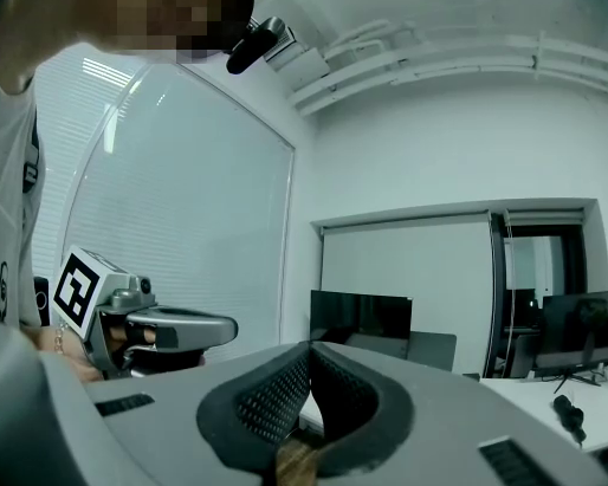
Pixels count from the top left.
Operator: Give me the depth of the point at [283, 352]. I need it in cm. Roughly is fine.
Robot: It's roughly 9 centimetres from the lens.
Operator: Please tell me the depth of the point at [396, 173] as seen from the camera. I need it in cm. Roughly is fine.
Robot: Depth: 125 centimetres.
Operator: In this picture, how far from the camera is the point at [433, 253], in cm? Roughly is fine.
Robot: About 112 centimetres from the camera.
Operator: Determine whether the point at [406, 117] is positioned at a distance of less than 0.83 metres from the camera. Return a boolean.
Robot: false
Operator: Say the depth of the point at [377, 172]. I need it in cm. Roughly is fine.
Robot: About 135 centimetres.
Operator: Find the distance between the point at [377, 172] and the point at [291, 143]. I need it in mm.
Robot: The distance is about 793 millimetres.
